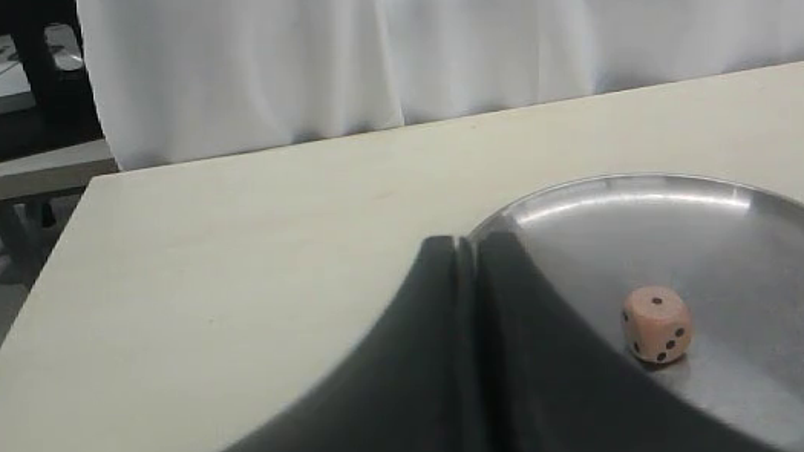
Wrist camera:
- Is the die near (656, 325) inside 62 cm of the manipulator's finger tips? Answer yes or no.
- yes
